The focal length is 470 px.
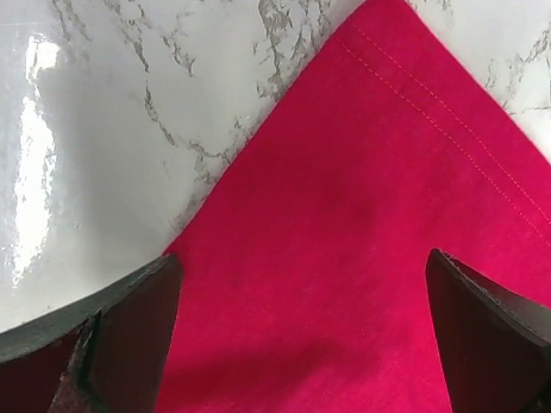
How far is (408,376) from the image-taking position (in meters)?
0.191

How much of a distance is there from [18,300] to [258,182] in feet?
0.272

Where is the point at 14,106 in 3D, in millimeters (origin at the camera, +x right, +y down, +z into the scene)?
(-70, -27, 129)

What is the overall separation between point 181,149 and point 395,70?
0.235 ft

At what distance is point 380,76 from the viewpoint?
0.479 feet

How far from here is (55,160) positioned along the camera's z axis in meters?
0.136

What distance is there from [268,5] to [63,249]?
9.5 centimetres

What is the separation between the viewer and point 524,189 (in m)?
0.175

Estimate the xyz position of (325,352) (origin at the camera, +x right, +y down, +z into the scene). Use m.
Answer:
(0.019, 0.056, 0.176)

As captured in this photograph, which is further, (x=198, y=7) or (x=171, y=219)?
(x=171, y=219)

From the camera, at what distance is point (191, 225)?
0.151 m

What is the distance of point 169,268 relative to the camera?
0.137 meters

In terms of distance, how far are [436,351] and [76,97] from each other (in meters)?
0.164

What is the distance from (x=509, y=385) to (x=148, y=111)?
0.114m

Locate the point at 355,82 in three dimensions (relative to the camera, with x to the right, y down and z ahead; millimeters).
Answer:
(25, -39, 145)

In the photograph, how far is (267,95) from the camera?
14.2 centimetres

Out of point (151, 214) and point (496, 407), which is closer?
point (496, 407)

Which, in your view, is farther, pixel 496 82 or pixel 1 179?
pixel 496 82

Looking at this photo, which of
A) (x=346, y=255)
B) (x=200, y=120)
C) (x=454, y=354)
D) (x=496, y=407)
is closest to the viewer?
(x=496, y=407)

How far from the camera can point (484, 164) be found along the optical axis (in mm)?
167

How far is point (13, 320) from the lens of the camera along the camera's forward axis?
15.1 cm

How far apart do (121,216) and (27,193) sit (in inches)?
1.03

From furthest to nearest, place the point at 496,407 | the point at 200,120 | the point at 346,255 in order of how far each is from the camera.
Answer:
the point at 346,255 → the point at 200,120 → the point at 496,407
